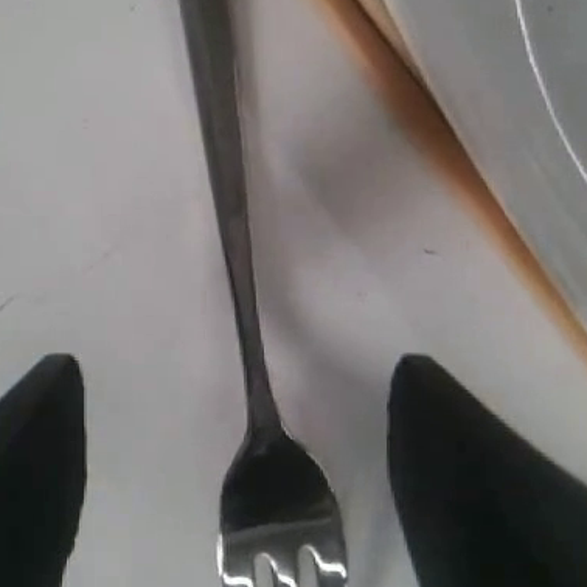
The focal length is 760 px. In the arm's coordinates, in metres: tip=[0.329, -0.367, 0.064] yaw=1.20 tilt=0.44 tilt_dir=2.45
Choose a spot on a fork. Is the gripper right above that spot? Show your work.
Fork: pixel (281, 516)
Where the gripper would land: (214, 377)
Error right in the picture ≈ 0.012 m
Error up in the picture ≈ -0.024 m
Picture right, in the arm's axes = (cos(yaw), sin(yaw)) = (cos(1.20), sin(1.20)) = (0.362, 0.932)
Picture up, in the arm's axes = (-sin(yaw), cos(yaw)) = (-0.932, 0.362)
Move = error right * picture right + error up * picture up = 0.012 * (0.362, 0.932) + (-0.024) * (-0.932, 0.362) = (0.027, 0.002) m
New position = tip + move = (0.329, -0.367) + (0.027, 0.002) = (0.356, -0.365) m
Distance to move = sqrt(0.027^2 + 0.002^2) = 0.027 m
Lined up (within 0.02 m)? 0.027 >= 0.02, so no
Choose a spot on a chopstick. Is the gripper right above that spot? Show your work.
Chopstick: pixel (406, 97)
Where the gripper would land: (214, 377)
Error right in the picture ≈ 0.037 m
Error up in the picture ≈ 0.056 m
Picture right, in the arm's axes = (cos(yaw), sin(yaw)) = (cos(1.20), sin(1.20)) = (0.362, 0.932)
Picture up, in the arm's axes = (-sin(yaw), cos(yaw)) = (-0.932, 0.362)
Move = error right * picture right + error up * picture up = 0.037 * (0.362, 0.932) + 0.056 * (-0.932, 0.362) = (-0.039, 0.055) m
New position = tip + move = (0.329, -0.367) + (-0.039, 0.055) = (0.290, -0.312) m
Distance to move = sqrt((-0.039)^2 + 0.055^2) = 0.067 m
Lined up (within 0.02 m)? 0.067 >= 0.02, so no
